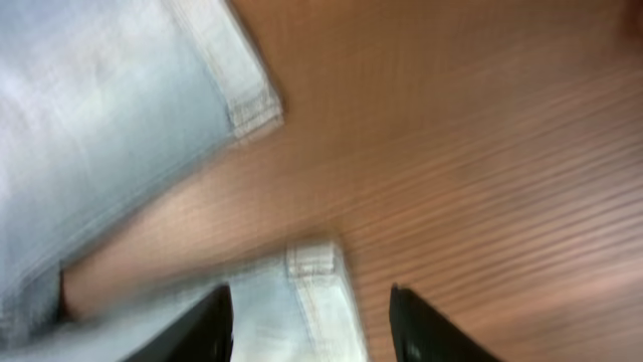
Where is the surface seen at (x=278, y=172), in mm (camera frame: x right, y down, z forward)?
(-28, -6, 233)

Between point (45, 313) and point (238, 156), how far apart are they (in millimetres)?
233

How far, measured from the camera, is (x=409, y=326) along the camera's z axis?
7.7cm

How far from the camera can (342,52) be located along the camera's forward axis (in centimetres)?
21.5

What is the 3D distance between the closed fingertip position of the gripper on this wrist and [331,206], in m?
0.136

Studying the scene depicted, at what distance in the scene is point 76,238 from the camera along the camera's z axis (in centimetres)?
27.0

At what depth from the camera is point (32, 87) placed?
0.259m

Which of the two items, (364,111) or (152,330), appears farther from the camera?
(152,330)

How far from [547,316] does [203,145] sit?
26.4 centimetres

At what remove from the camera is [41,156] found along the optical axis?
0.871 ft

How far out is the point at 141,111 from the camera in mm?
245

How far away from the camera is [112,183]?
0.257 metres

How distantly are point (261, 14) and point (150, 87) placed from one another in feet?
0.327

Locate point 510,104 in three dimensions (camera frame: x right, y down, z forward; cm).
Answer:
(12.0, -4.8, 20.2)

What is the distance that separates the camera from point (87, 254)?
0.886 feet

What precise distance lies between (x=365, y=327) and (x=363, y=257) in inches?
2.07

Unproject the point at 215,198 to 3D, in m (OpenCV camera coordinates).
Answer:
(-0.077, 0.014, 0.244)

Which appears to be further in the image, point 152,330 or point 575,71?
point 152,330

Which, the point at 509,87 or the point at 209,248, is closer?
the point at 509,87

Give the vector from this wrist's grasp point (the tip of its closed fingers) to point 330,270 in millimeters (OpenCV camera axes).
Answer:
(9, 31, 141)

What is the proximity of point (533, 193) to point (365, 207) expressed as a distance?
0.107 meters

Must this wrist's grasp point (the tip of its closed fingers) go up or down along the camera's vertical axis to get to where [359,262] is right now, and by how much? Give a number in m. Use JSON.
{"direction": "down", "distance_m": 0.024}

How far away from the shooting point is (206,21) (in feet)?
0.748

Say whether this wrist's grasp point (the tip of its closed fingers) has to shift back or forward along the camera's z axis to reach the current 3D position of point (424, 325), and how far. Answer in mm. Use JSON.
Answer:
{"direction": "back", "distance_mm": 26}

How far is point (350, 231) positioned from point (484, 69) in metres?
0.136
